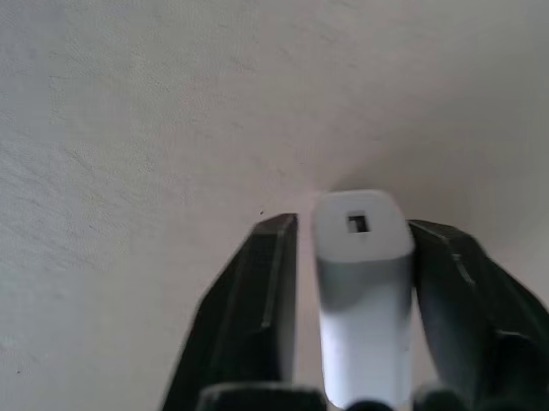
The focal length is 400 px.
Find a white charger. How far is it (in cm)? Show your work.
Position in the image: (361, 280)
Opposite edges: (320, 303), (411, 296)
Apparent size = √((411 - 320)² + (303 - 296)²) = 91 px
Real size ≈ 2.1 cm
Distance = focal length · real size / apparent size = 400 · 2.1 / 91 = 9.2 cm
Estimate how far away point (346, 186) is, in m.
0.12
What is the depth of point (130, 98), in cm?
10.2
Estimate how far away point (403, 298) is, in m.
0.09
